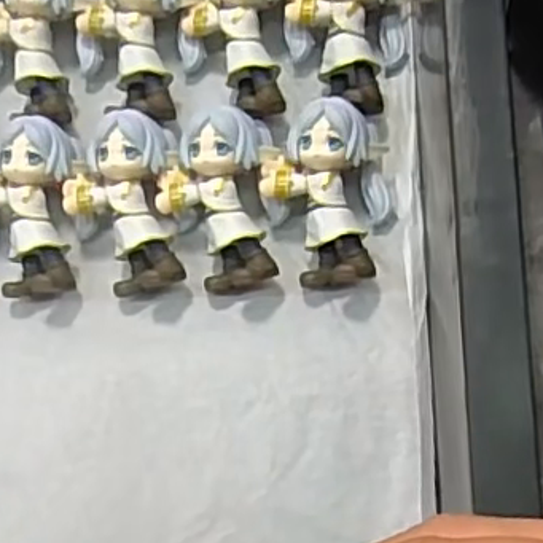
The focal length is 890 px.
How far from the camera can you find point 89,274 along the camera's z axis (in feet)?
1.08

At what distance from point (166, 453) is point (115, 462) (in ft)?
0.06

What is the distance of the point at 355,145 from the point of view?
304 mm

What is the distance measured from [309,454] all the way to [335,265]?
0.216 feet

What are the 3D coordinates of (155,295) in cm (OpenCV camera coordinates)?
(-4.2, 0.9, 32.5)

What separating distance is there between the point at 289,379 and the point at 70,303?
0.09 m

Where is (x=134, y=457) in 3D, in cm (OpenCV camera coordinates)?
(-4.6, 6.3, 29.8)

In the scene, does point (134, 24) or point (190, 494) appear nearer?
point (190, 494)

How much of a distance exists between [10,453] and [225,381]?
3.02 inches

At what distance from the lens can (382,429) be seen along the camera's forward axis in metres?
0.30

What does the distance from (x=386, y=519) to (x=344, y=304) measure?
0.249 feet

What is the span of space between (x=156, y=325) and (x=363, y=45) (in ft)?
0.40

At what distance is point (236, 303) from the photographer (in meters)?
0.32

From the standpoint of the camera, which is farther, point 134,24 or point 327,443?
point 134,24

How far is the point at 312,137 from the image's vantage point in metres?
0.30

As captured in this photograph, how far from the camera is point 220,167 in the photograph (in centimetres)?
30.8

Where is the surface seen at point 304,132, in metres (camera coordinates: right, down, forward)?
(0.011, -0.046, 0.306)

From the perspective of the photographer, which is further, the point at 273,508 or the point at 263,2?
the point at 263,2

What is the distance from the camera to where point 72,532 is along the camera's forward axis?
28.8 cm

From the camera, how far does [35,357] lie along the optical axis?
315mm

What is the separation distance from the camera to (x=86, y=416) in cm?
30.3
